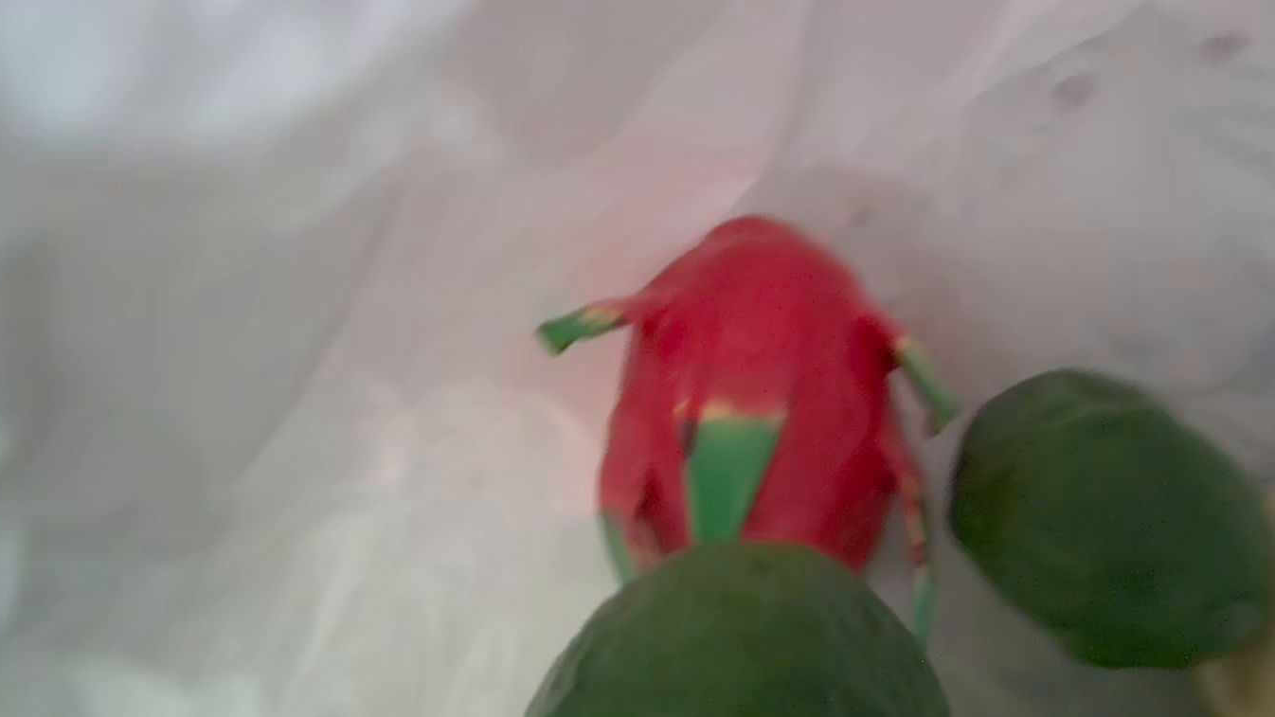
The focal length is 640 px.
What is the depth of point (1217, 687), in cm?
14.9
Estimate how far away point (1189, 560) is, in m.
0.14
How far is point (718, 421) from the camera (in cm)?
15.7
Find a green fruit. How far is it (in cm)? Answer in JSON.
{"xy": [1108, 519], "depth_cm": 14.2}
